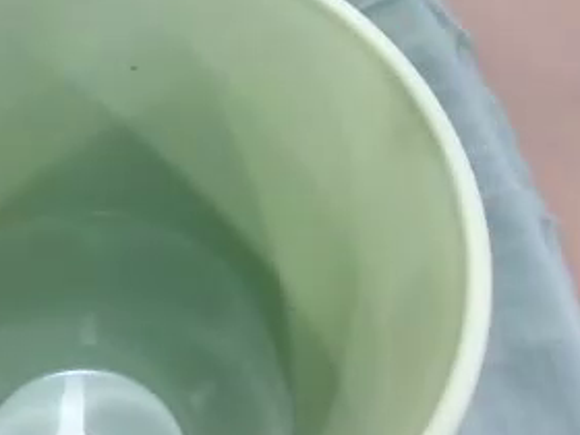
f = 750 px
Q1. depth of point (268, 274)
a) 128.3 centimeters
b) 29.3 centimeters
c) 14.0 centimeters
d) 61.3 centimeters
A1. c

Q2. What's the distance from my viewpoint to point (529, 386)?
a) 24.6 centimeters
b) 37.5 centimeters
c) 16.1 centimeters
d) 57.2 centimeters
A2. a

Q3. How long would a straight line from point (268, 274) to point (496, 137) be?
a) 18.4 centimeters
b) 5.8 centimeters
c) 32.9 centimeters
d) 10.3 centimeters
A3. a

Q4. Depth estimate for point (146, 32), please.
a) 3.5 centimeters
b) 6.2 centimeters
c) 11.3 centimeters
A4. c

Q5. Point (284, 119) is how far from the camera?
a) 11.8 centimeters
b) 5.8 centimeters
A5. a

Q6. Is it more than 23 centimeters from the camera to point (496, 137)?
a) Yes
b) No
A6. a

